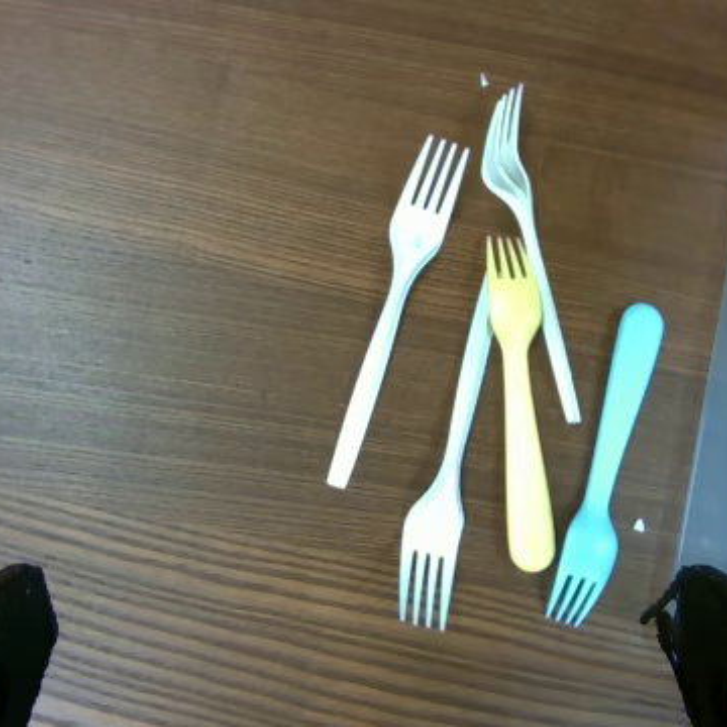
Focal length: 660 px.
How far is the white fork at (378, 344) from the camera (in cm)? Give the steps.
Real size ≈ 17.6 cm
Endpoints: (332, 485), (446, 142)
Size in pixels = √((446 - 332)² + (485 - 142)²) = 361 px
Distance from the camera = focal length × real size / size in pixels = 660 × 17.6 / 361 = 32.2 cm
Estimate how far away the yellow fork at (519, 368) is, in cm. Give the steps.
Real size ≈ 15.6 cm
Endpoints: (510, 239), (535, 569)
Size in pixels = √((535 - 510)² + (569 - 239)²) = 331 px
Distance from the camera = focal length × real size / size in pixels = 660 × 15.6 / 331 = 31.1 cm
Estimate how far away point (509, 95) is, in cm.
33.1
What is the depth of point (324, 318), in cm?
30.9
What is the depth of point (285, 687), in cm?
28.6
